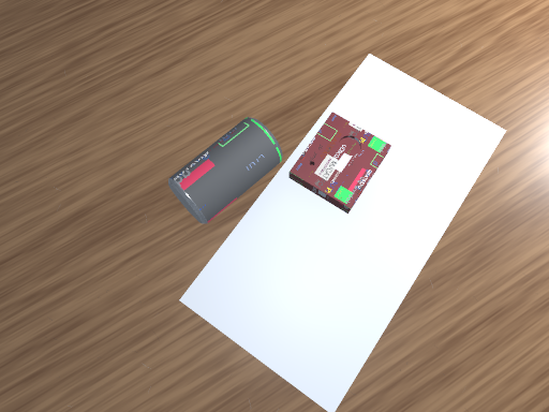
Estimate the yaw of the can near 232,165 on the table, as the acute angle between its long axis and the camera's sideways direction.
43 degrees
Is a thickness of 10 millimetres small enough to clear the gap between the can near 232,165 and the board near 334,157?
yes
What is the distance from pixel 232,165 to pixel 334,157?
130 millimetres
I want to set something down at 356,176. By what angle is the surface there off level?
0 degrees
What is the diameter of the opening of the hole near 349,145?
27 millimetres
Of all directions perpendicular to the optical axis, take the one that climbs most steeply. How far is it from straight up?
70 degrees
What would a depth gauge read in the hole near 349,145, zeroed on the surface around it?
5 millimetres
